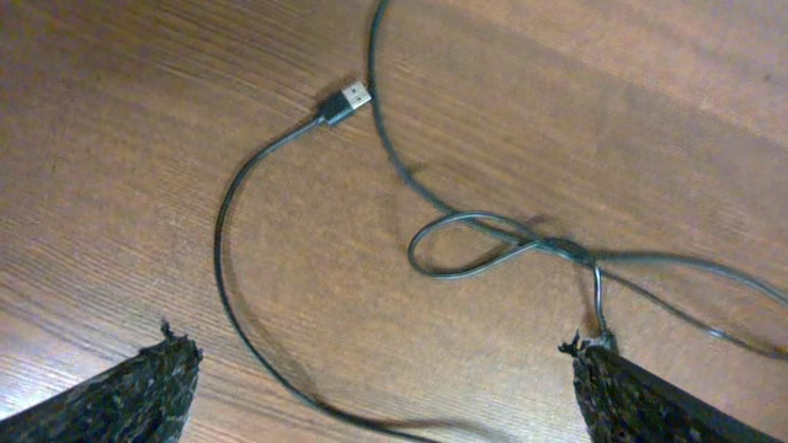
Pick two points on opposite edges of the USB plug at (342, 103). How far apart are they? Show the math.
Real size: about 3.1 cm
Edge pixels: (321, 118), (366, 88)
Size in pixels = sqrt((366 - 321)^2 + (118 - 88)^2) = 54 px
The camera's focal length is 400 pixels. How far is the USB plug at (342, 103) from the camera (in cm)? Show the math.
Distance from the camera = focal length * real size / size in pixels = 400 * 3.1 / 54 = 23.0 cm
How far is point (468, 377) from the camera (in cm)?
22.9
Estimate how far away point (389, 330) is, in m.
0.23
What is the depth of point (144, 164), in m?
0.22
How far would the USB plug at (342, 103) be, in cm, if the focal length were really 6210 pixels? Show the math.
Distance from the camera = focal length * real size / size in pixels = 6210 * 3.1 / 54 = 356.5 cm
